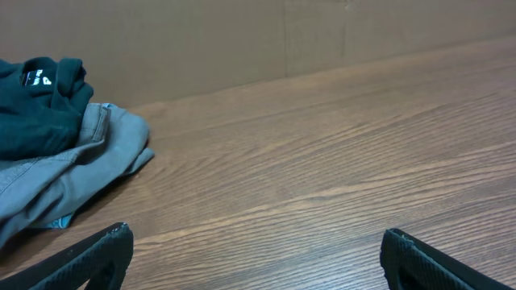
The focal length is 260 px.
Question: Which side of the grey garment near (49, 184) would you tap to send it away from the middle of the picture, left or right?
Answer: right

Question: Placing a thin print of this photo face up on a lightbox and looking down, which side would the grey garment near (49, 184) appear on: left or right?
Answer: left

Question: If the dark garment near (45, 92) were pushed directly away from the centre of the photo, which way would it move in the image, left or right?
Answer: left

